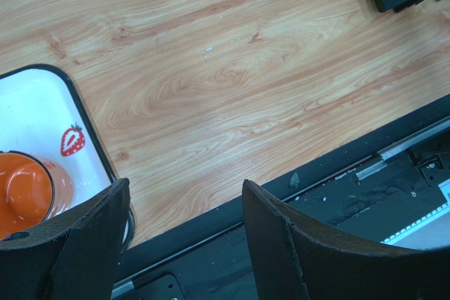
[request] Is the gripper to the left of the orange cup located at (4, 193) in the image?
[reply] no
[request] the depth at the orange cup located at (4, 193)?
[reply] 321 mm
